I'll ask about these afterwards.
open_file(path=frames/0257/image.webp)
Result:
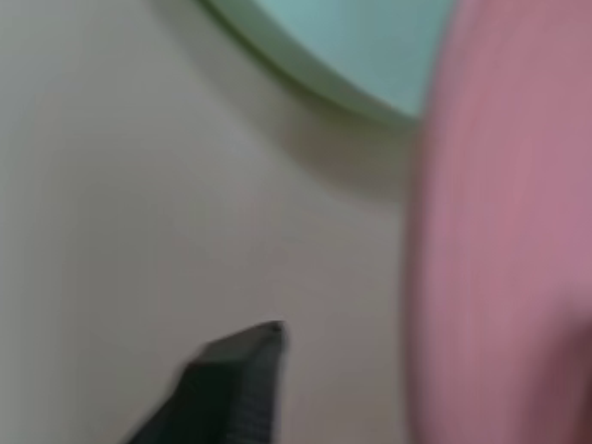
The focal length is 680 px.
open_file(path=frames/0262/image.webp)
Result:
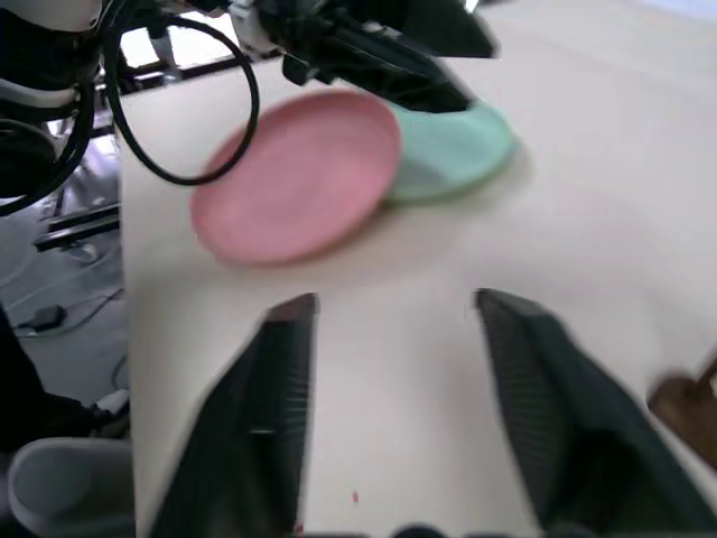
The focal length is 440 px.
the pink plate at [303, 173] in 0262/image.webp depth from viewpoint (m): 0.384
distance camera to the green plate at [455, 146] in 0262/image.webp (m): 0.389
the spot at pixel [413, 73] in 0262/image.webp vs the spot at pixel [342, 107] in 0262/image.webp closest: spot at pixel [413, 73] in 0262/image.webp
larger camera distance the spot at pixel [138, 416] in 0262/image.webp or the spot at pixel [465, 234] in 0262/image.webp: spot at pixel [465, 234] in 0262/image.webp
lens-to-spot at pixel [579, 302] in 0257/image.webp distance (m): 0.093
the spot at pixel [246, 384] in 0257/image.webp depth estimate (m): 0.077
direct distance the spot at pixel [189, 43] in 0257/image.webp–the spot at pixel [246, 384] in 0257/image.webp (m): 0.130
